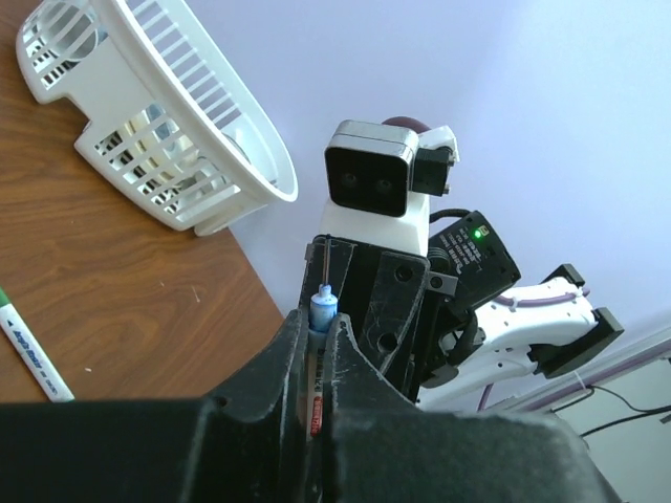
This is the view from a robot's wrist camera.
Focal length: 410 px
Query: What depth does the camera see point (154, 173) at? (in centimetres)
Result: 48.6 cm.
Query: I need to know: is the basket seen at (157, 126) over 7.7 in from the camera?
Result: Yes.
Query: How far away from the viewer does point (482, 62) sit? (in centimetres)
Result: 71.8 cm.
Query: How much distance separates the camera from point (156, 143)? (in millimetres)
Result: 467 mm.
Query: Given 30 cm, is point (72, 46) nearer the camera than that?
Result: No.
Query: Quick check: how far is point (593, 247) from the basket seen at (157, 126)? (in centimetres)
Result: 73.3 cm.
